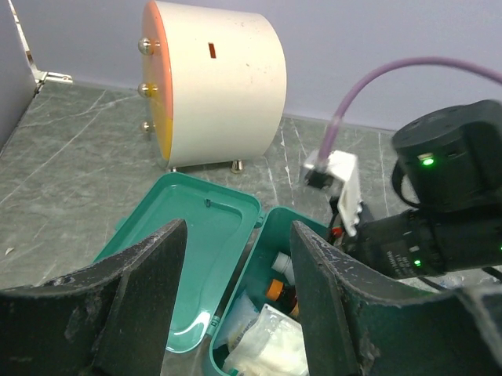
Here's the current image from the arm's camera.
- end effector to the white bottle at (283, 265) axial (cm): 13.0
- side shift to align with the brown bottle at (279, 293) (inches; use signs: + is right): +1.5
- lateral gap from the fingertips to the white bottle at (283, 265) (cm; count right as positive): +4.7
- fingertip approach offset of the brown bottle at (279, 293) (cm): 8.7
